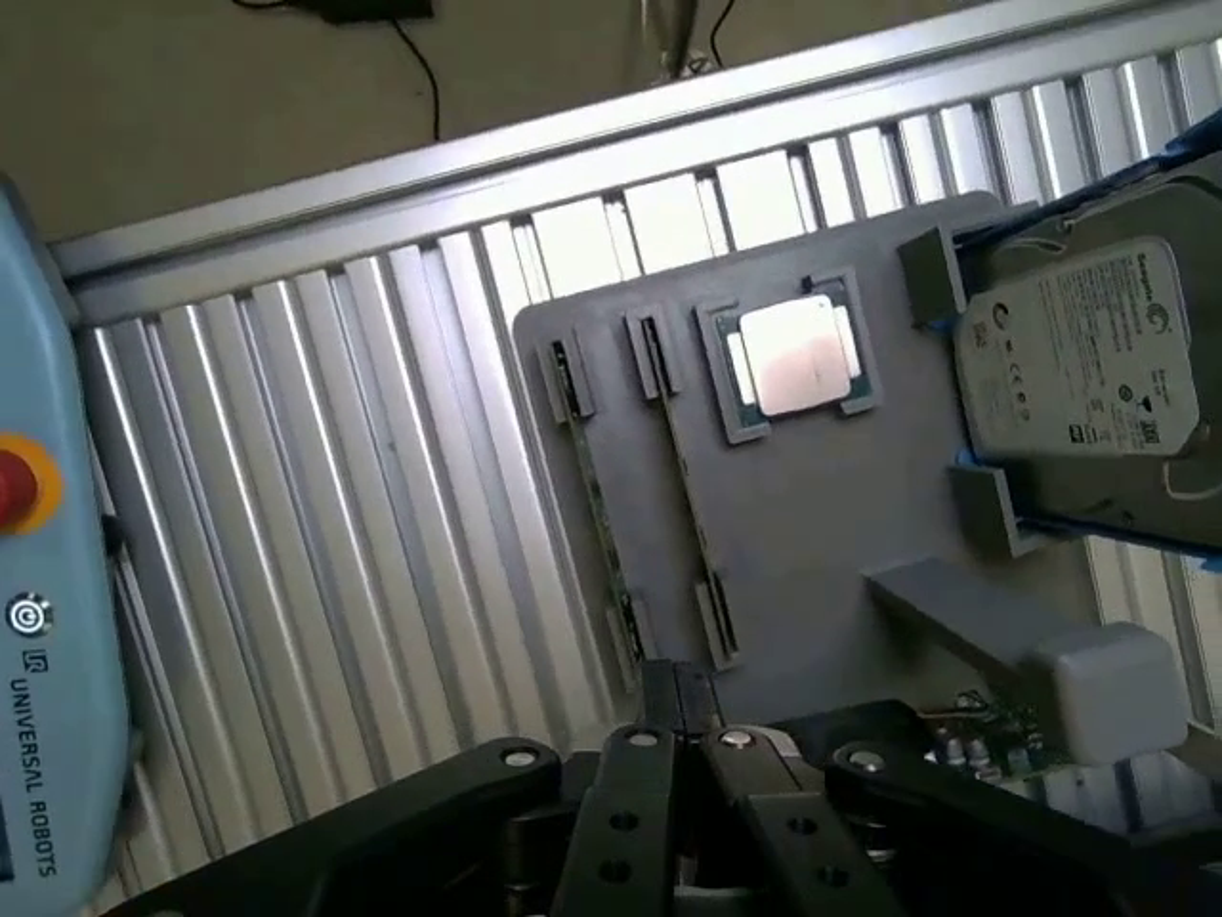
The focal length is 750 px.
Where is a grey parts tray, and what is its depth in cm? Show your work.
Pixel: (728, 526)
Opposite edges: (568, 538), (965, 441)
Size in the image = sqrt((965 - 568)^2 + (538 - 441)^2) = 409 px
Real size: about 17.2 cm
Distance = focal length * real size / size in the image = 750 * 17.2 / 409 = 31.5 cm
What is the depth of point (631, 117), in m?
0.310
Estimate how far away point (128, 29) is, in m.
1.119
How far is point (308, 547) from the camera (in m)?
0.321
